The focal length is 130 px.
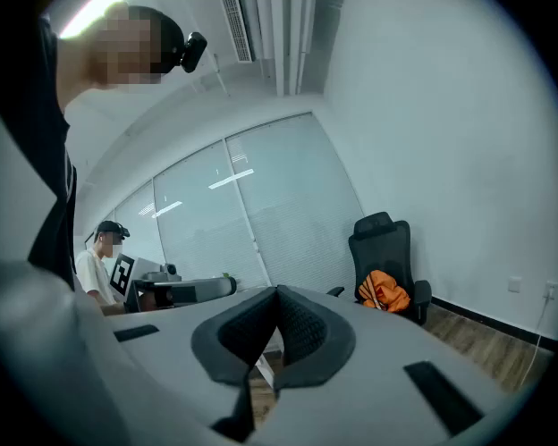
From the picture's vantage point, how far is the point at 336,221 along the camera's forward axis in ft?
4.020

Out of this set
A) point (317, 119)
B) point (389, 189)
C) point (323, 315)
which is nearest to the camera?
point (323, 315)

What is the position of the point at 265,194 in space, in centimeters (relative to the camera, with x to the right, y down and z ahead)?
(-13.4, -27.5, 127.3)

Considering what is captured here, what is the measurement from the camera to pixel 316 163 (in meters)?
1.281

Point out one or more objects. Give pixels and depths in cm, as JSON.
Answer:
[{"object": "orange bag", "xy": [385, 290], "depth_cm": 68.0}]

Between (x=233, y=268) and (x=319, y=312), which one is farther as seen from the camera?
(x=233, y=268)

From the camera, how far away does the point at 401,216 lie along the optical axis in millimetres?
941

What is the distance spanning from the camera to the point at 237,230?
1253mm

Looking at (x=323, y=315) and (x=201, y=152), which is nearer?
(x=323, y=315)

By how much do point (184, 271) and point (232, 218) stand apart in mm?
804

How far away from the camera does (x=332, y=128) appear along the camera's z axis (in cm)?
128.9

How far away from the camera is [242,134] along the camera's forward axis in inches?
53.04

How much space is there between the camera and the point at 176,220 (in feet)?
4.266

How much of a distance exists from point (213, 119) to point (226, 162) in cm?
75.2

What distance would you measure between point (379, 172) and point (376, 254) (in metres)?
0.759

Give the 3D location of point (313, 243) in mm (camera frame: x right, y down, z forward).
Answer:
(317, 190, 1217)

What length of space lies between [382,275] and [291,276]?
742 mm

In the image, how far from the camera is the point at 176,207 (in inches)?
51.68
